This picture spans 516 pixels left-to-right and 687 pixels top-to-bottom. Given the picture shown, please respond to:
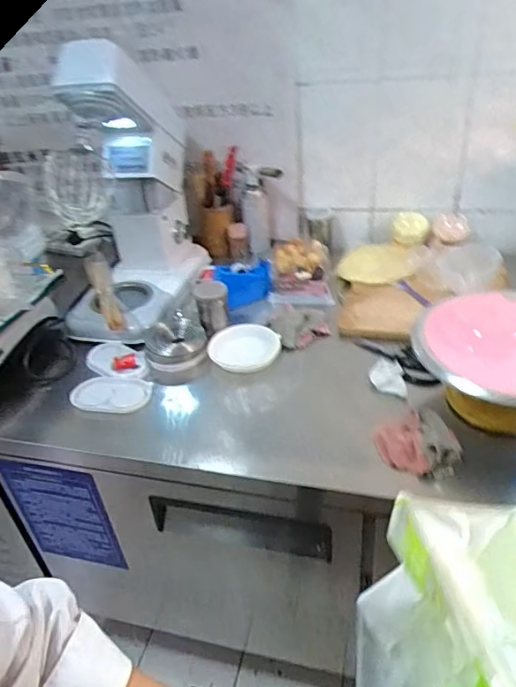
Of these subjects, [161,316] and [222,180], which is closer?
[161,316]

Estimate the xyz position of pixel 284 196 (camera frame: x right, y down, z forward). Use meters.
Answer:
(0.064, -0.348, 1.233)

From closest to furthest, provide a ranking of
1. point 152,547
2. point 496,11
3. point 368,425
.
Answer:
point 368,425 < point 152,547 < point 496,11

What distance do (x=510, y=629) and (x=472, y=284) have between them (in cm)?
80.2

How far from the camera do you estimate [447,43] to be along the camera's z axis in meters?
1.123

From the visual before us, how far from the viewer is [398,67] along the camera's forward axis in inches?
45.43

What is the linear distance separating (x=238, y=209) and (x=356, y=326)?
0.513 metres

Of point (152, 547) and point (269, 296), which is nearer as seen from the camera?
point (152, 547)

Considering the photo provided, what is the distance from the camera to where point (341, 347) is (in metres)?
1.014

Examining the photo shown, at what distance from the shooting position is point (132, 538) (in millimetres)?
973

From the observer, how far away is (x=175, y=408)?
3.083ft

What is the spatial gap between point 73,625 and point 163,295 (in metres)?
0.803

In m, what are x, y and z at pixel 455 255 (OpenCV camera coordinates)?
(0.417, -0.185, 1.096)

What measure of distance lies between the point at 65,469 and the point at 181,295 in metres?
0.443

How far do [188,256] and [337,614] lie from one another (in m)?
0.871

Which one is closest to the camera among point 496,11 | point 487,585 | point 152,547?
point 487,585

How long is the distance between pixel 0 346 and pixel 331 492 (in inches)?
25.12

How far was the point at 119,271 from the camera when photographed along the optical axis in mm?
1208

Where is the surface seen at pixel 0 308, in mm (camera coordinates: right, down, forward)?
(-462, -63, 933)

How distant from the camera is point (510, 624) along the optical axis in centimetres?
37.5

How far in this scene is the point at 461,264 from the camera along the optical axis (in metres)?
1.083

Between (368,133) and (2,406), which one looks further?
(368,133)

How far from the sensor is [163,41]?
1.091m
